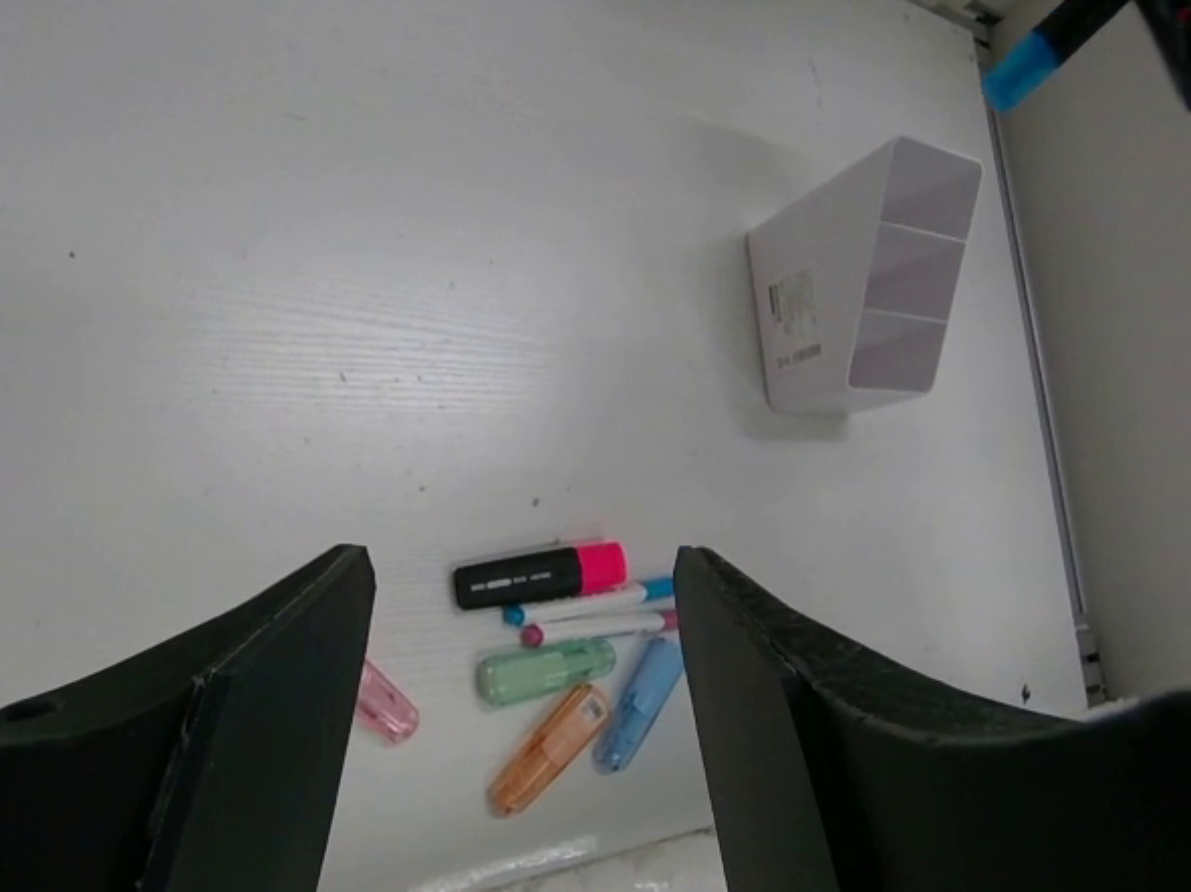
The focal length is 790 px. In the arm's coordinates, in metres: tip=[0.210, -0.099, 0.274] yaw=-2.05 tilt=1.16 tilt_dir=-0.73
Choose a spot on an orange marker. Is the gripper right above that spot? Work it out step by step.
Orange marker: pixel (579, 717)
Spot straight below the gripper: (271, 610)
Offset right in the image: about 0.169 m
Offset up in the image: about -0.058 m
Image right, in the arm's axes = (cos(yaw), sin(yaw)) = (cos(-2.05), sin(-2.05)) = (-0.461, -0.887)
Image up, in the arm's axes = (-sin(yaw), cos(yaw)) = (0.887, -0.461)
Move = offset right * image right + offset up * image up = 0.169 * (-0.461, -0.887) + (-0.058) * (0.887, -0.461) = (-0.129, -0.123) m
New position = tip + move = (0.210, -0.099) + (-0.129, -0.123) = (0.081, -0.222) m
Distance to move = sqrt((-0.129)^2 + (-0.123)^2) = 0.178 m
Lined up (within 0.02 m)? 0.178 >= 0.02, so no
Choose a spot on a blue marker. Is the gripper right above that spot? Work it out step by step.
Blue marker: pixel (655, 677)
Spot straight below the gripper: (271, 610)
Offset right in the image: about 0.223 m
Offset up in the image: about -0.037 m
Image right, in the arm's axes = (cos(yaw), sin(yaw)) = (cos(-2.05), sin(-2.05)) = (-0.461, -0.887)
Image up, in the arm's axes = (-sin(yaw), cos(yaw)) = (0.887, -0.461)
Move = offset right * image right + offset up * image up = 0.223 * (-0.461, -0.887) + (-0.037) * (0.887, -0.461) = (-0.136, -0.181) m
New position = tip + move = (0.210, -0.099) + (-0.136, -0.181) = (0.074, -0.280) m
Distance to move = sqrt((-0.136)^2 + (-0.181)^2) = 0.226 m
Lined up (within 0.02 m)? 0.226 >= 0.02, so no
